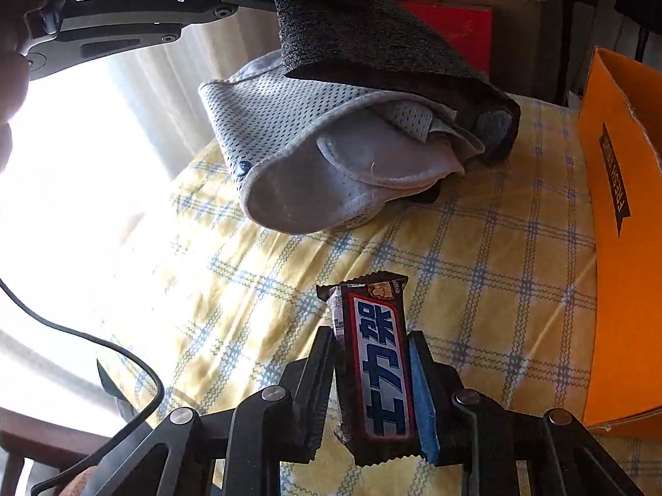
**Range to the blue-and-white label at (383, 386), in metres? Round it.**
Measured from the camera, the blue-and-white label at (383, 386) is 0.10 m away.

